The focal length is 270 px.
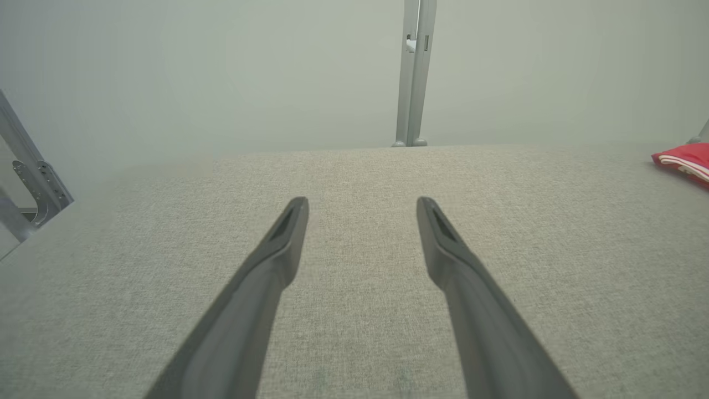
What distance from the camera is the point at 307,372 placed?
16.1 cm

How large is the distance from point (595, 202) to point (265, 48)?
65.7cm

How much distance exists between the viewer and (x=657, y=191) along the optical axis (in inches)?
12.32

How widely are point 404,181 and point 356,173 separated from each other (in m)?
0.06

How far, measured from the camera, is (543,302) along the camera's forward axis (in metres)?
0.19

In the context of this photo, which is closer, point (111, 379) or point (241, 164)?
point (111, 379)

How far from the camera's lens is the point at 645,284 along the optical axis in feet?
0.67

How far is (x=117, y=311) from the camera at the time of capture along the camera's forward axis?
19.3cm

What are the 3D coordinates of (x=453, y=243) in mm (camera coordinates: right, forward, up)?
(29, 80, -16)

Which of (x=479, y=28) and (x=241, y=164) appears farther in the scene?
(x=479, y=28)

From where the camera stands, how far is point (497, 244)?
240 millimetres

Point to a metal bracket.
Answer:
(30, 179)

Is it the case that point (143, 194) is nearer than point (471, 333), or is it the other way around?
point (471, 333)

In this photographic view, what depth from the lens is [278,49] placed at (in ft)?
2.01

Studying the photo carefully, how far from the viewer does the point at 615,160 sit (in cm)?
38.5

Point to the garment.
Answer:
(684,160)

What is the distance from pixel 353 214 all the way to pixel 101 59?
2.407ft

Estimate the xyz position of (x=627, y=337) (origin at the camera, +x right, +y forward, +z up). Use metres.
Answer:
(0.182, 0.172, -0.102)

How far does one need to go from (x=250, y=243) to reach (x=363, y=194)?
0.13 meters
